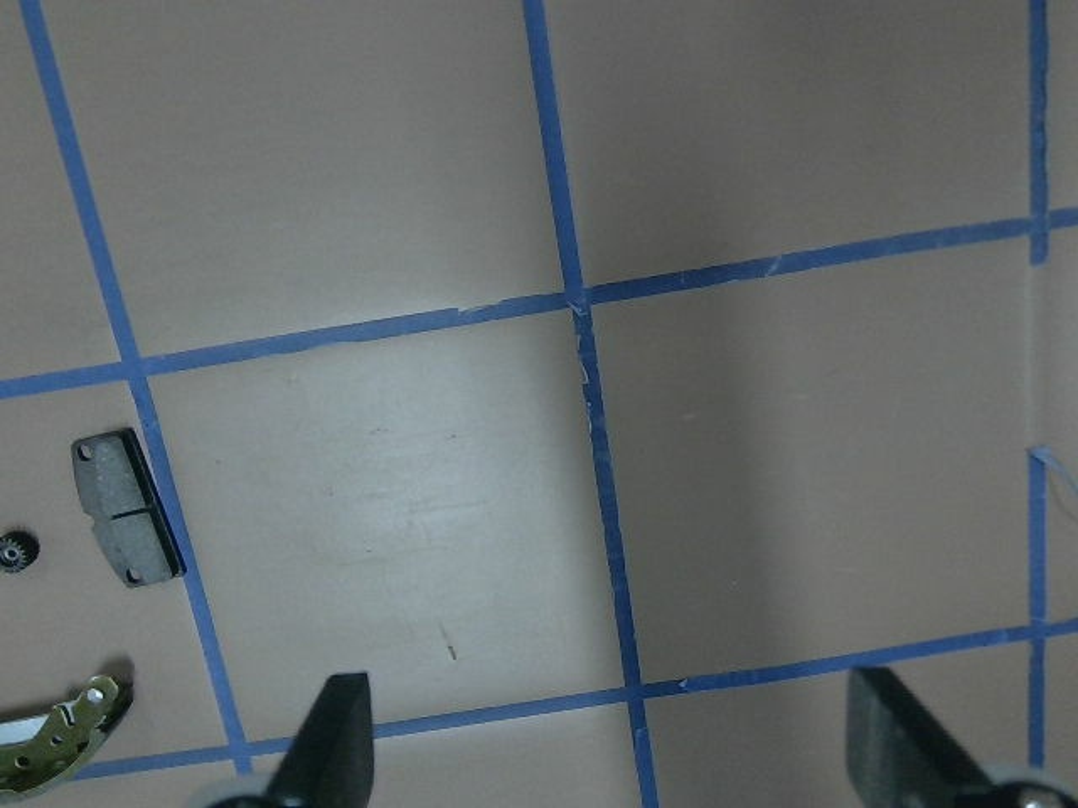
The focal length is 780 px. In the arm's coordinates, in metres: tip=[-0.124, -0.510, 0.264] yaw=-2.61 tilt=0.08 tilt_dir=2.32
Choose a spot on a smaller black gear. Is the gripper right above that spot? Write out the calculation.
Smaller black gear: pixel (21, 547)
Where the gripper would land: (560, 418)
Offset right in the image ≈ -0.302 m
Offset up in the image ≈ -0.066 m
Image right, in the arm's axes = (cos(yaw), sin(yaw)) = (cos(-2.61), sin(-2.61)) = (-0.862, -0.507)
Image up, in the arm's axes = (-sin(yaw), cos(yaw)) = (0.507, -0.862)
Move = offset right * image right + offset up * image up = -0.302 * (-0.862, -0.507) + (-0.066) * (0.507, -0.862) = (0.227, 0.210) m
Target = tip + move = (-0.124, -0.510) + (0.227, 0.210) = (0.103, -0.300) m
Distance to move = sqrt(0.227^2 + 0.210^2) = 0.309 m
Lined up (within 0.02 m)? 0.309 >= 0.02, so no
